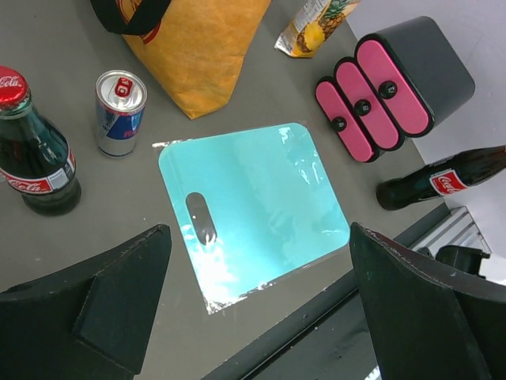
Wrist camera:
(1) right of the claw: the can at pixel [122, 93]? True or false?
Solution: False.
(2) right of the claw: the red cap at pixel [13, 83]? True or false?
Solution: False.
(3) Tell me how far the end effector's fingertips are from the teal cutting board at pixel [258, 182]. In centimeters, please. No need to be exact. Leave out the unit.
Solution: 38
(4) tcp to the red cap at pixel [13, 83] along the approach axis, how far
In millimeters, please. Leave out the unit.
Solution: 88
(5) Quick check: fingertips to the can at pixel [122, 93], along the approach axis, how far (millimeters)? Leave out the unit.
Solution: 212
